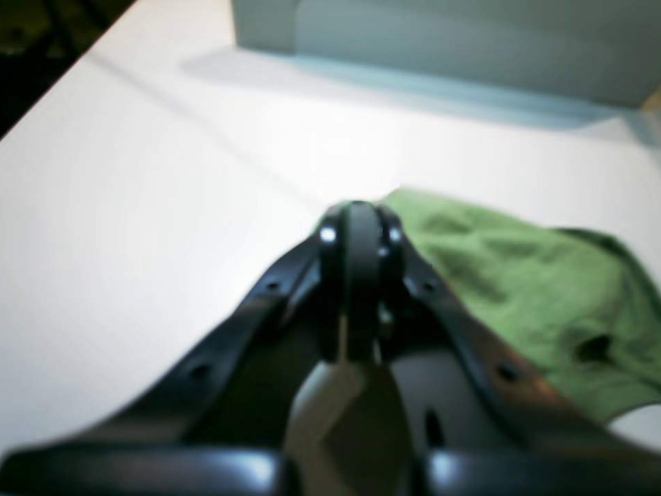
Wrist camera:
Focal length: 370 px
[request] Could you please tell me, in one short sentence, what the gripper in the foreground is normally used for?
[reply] It is normally used for grasping and holding objects.
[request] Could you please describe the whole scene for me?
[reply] A dark gripper reaches in from the bottom of the view over a white surface, with a crumpled green cloth lying to its right. A grey, straight-edged object stands along the back. The picture is rather blurry, and the top left corner is very dark.
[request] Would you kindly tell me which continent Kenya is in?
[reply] Africa
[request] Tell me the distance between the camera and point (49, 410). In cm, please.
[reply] About 28.5 centimeters.
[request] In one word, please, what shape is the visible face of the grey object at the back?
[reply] Rectangular
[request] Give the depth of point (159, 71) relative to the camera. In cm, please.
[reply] About 61.6 centimeters.
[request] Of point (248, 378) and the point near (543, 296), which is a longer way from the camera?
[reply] The point near (543, 296).
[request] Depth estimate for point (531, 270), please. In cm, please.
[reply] About 38.0 centimeters.
